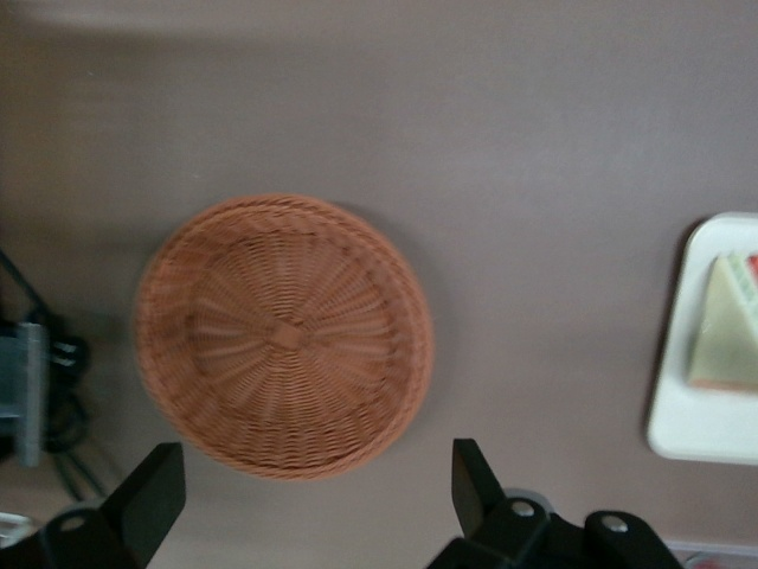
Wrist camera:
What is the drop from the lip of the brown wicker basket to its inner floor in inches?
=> 1.6 in
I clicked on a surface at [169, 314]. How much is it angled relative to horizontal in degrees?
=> 57 degrees
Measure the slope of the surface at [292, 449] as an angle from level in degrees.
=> 45 degrees
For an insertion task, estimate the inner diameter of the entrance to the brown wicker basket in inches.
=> 10.8 in
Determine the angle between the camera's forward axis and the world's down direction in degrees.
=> 13 degrees
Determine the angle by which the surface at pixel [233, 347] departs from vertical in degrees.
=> 88 degrees
